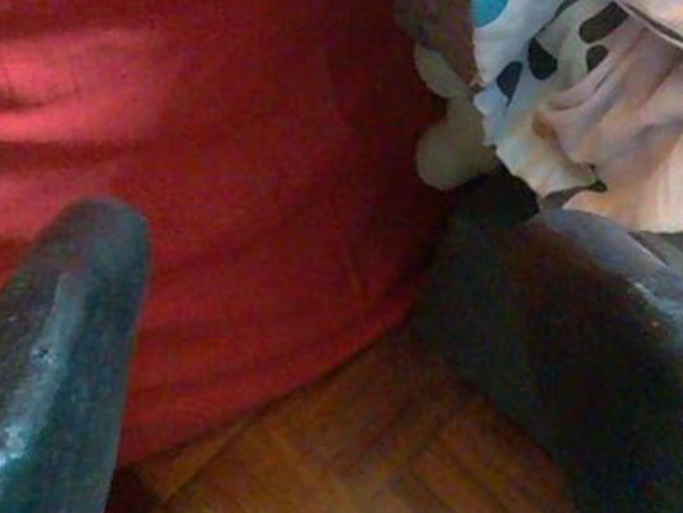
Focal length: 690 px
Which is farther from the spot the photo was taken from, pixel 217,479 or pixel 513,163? Pixel 217,479
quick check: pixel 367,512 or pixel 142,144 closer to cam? Pixel 142,144
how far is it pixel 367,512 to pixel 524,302 51.8 cm
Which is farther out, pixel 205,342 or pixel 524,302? Pixel 205,342
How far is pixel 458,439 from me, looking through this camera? 60.6 cm
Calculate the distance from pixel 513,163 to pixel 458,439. 34.4 cm
